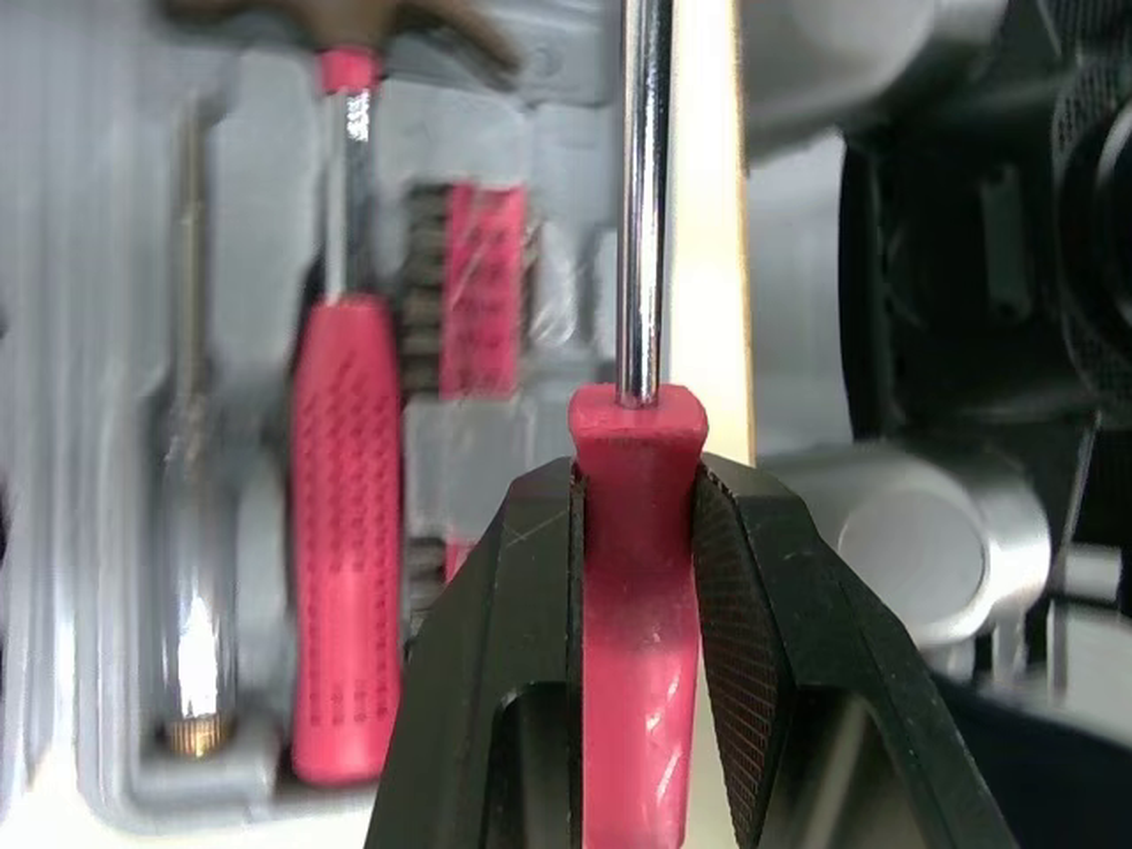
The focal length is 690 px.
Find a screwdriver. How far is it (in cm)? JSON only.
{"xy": [639, 428], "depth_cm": 8.7}
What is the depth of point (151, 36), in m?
0.135
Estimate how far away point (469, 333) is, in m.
0.153
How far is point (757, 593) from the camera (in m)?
0.065
